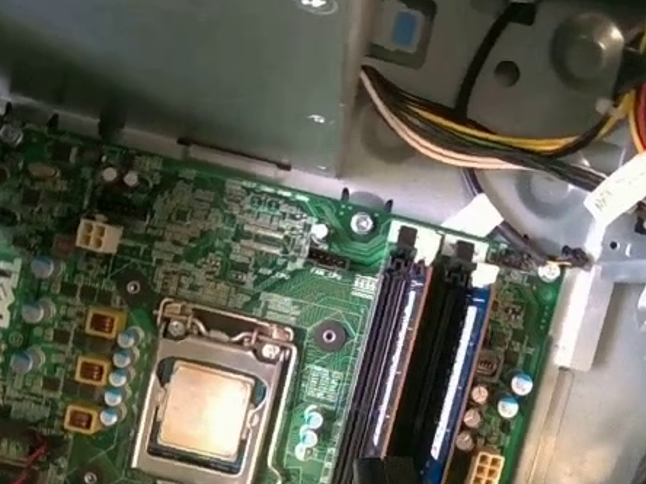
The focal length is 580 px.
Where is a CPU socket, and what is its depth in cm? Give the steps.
Location: (218, 385)
Opposite edges: (149, 387), (283, 415)
Span in the image = √((283 - 149)² + (415 - 387)²) = 137 px
Actual span ≈ 5.0 cm
Distance from the camera = focal length × actual span / span in the image = 580 × 5.0 / 137 = 21.2 cm
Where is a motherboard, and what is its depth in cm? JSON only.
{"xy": [178, 342], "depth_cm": 21.0}
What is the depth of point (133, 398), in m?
0.212
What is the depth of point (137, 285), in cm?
21.2
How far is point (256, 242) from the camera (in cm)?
21.2
